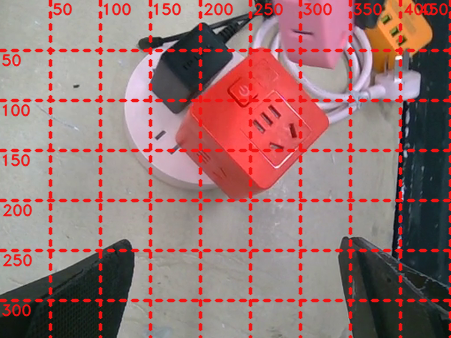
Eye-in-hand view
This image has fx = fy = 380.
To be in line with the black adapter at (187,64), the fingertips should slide 3 cm left.
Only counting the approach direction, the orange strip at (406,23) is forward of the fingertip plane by 23 cm.
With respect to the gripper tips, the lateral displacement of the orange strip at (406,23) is 13 cm right.
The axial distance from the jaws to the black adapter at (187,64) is 10 cm.
